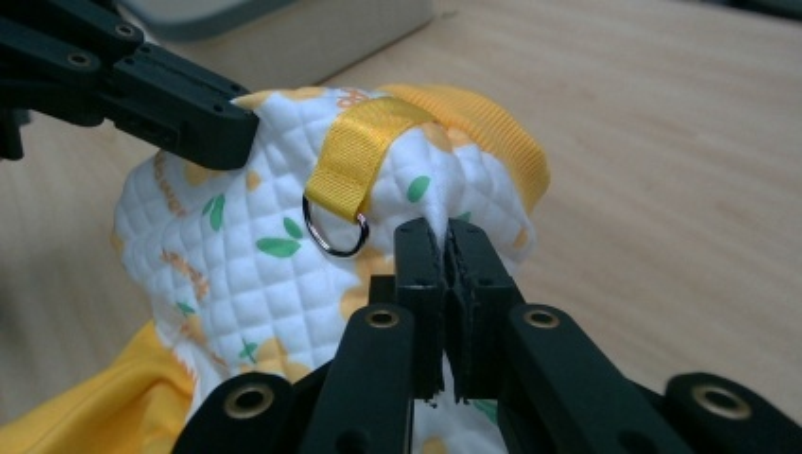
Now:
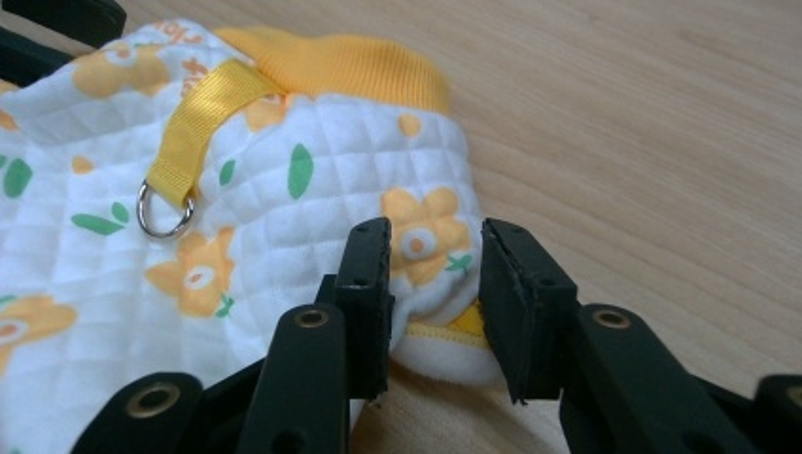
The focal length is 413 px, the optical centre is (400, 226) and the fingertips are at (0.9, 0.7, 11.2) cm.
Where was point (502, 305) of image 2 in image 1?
[619, 412]
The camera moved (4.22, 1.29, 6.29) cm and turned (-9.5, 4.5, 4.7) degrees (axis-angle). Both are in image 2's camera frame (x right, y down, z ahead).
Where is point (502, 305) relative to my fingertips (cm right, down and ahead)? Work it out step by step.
Same point in image 1: (619, 412)
Lens distortion: small
With the camera's turn undone = (619, 412) rotated by (9.5, -4.5, -4.7) degrees = (579, 314)
Shift in x = 579 - 502 = 77 px
Pixels from centre = 579 - 400 = 179 px
Depth = (focal length * move right - pixels from centre * move ahead) / shift = (413 * 4.22 - 179 * 6.29) / 77 = (1742.86 - 1125.91) / 77 = 616.95 / 77 = 8.0 cm
Right of the camera = (x - centre x) * depth / focal length = (502 - 400) * 8.0 / 413 = 2.0 cm
Down from the camera = (y - centre y) * depth / focal length = (305 - 226) * 8.0 / 413 = 1.5 cm
From the fingertips = (right, down, depth) - fingertips = (2.0, 1.5, 8.0) - (0.9, 0.7, 11.2) = (1.1, 0.8, -3.2) cm
Between the fingers? maybe
